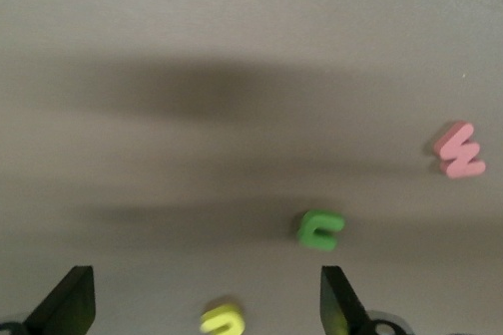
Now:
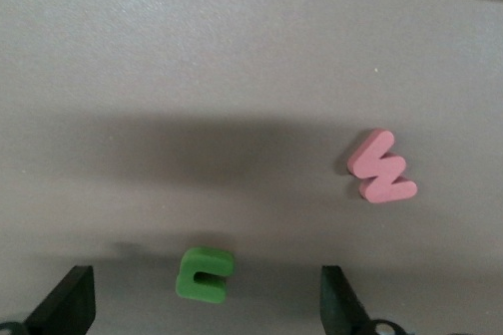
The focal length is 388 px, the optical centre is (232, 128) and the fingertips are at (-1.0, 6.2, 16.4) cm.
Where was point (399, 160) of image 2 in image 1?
[475, 145]
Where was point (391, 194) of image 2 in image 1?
[465, 171]
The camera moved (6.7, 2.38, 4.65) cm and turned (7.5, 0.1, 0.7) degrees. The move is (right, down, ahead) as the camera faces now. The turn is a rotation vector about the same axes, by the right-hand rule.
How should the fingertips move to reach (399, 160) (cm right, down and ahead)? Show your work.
Match in image 1: (475, 145)
Lens distortion: small
Without the rotation = (475, 145) rotated by (-7.5, -0.1, -0.7) degrees = (478, 193)
Parallax in x = 478 − 399 = 79 px
Pixels from centre = 478 − 232 = 246 px
Depth = (focal length × move right − pixels from centre × move ahead) ÷ parallax = (388 × 6.7 − 246 × 4.65) ÷ 79 = (2599.6 − 1143.9) ÷ 79 = 1455.7 ÷ 79 = 18.4 cm
Right of the camera = (x − centre x) × depth ÷ focal length = (399 − 232) × 18.4 ÷ 388 = 7.9 cm
Down from the camera = (y − centre y) × depth ÷ focal length = (160 − 128) × 18.4 ÷ 388 = 1.5 cm
From the fingertips = (right, down, depth) − fingertips = (7.9, 1.5, 18.4) − (-1.0, 6.2, 16.4) = (8.9, -4.7, 2.0) cm
Between the fingers? no
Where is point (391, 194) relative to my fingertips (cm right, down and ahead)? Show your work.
Match in image 1: (465, 171)
Lens distortion: small
Without the rotation = (465, 171) rotated by (-7.5, -0.1, -0.7) degrees = (470, 220)
Parallax in x = 470 − 391 = 79 px
Pixels from centre = 470 − 232 = 238 px
Depth = (focal length × move right − pixels from centre × move ahead) ÷ parallax = (388 × 6.7 − 238 × 4.65) ÷ 79 = (2599.6 − 1106.7) ÷ 79 = 1492.9 ÷ 79 = 18.9 cm
Right of the camera = (x − centre x) × depth ÷ focal length = (391 − 232) × 18.9 ÷ 388 = 7.7 cm
Down from the camera = (y − centre y) × depth ÷ focal length = (194 − 128) × 18.9 ÷ 388 = 3.2 cm
From the fingertips = (right, down, depth) − fingertips = (7.7, 3.2, 18.9) − (-1.0, 6.2, 16.4) = (8.7, -3.0, 2.5) cm
Between the fingers? no
